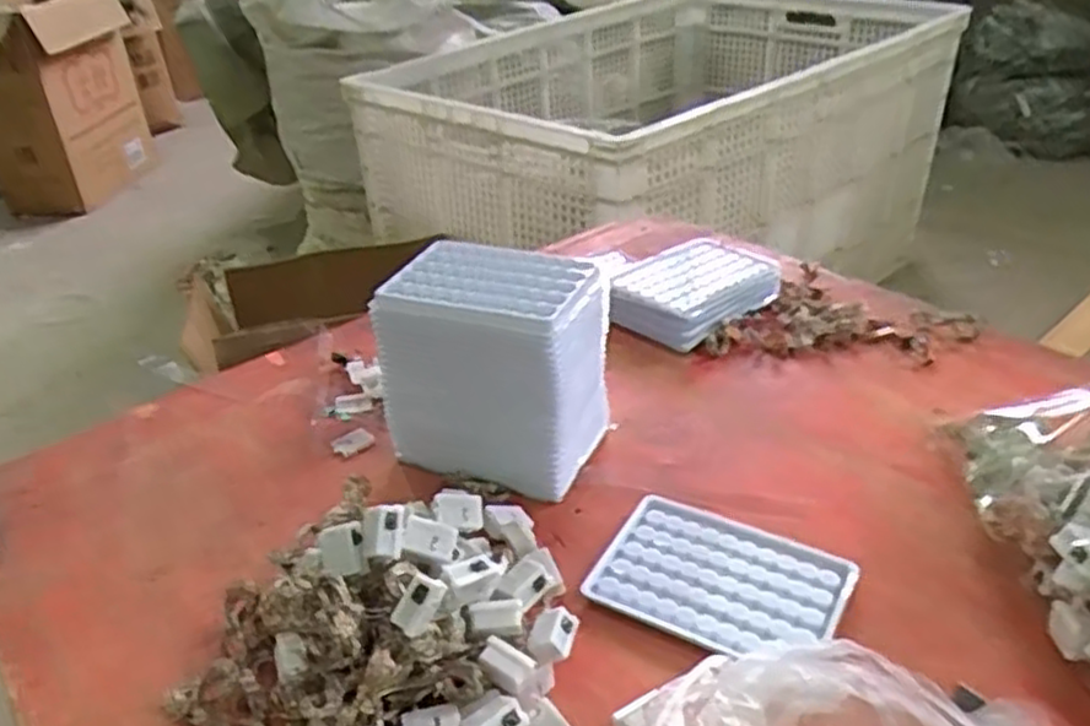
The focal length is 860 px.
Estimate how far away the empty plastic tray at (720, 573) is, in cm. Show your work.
Endpoints: (607, 546), (837, 629)
Real size ≈ 13.9 cm
Size in the image = √((837 − 607)² + (629 − 546)²) = 245 px
Depth = focal length × real size / size in the image = 860 × 13.9 / 245 = 48.8 cm
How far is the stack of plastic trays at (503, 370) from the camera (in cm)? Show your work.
Endpoints: (526, 250), (526, 497)
Real size ≈ 16.8 cm
Size in the image = 497 − 250 = 247 px
Depth = focal length × real size / size in the image = 860 × 16.8 / 247 = 58.5 cm
